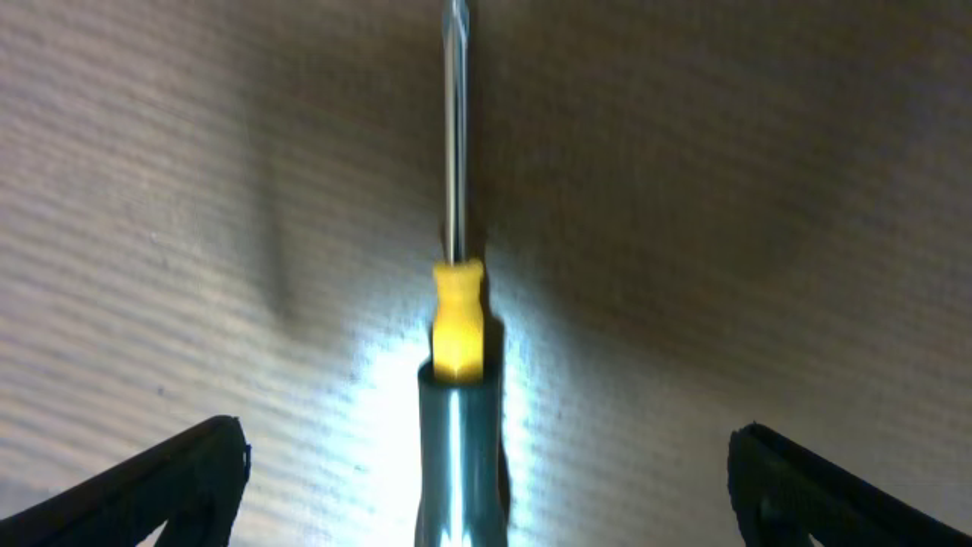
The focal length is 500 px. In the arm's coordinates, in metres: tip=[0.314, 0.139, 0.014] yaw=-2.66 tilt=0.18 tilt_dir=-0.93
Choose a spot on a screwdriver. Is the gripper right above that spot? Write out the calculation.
Screwdriver: pixel (460, 508)
Where the gripper would land: (486, 412)
Gap right in the image: about -0.006 m
Gap up in the image: about -0.025 m
Image right, in the arm's axes = (cos(yaw), sin(yaw)) = (cos(-2.66), sin(-2.66)) = (-0.886, -0.463)
Image up, in the arm's axes = (-sin(yaw), cos(yaw)) = (0.463, -0.886)
Move = gap right * image right + gap up * image up = -0.006 * (-0.886, -0.463) + (-0.025) * (0.463, -0.886) = (-0.006, 0.025) m
New position = tip + move = (0.314, 0.139) + (-0.006, 0.025) = (0.308, 0.164) m
Length of the move = sqrt((-0.006)^2 + 0.025^2) = 0.026 m
Lined up (within 0.02 m)? 0.026 >= 0.02, so no
